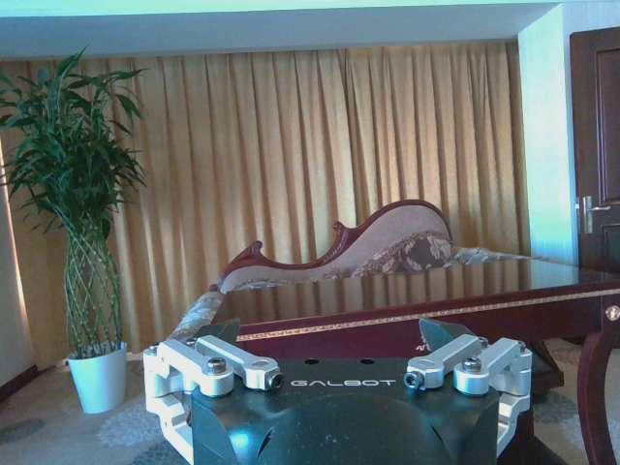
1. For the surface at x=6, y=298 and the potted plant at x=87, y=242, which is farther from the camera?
The surface at x=6, y=298
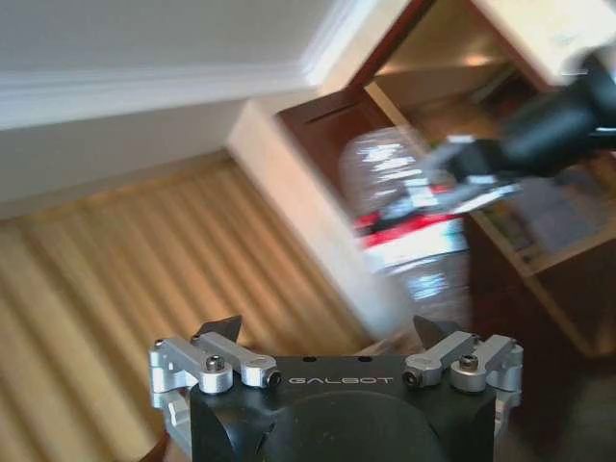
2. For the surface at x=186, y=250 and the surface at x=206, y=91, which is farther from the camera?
The surface at x=186, y=250
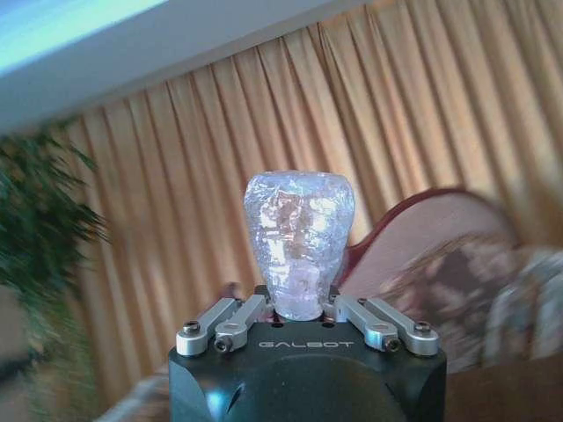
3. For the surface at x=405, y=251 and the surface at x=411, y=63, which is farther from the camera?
The surface at x=411, y=63
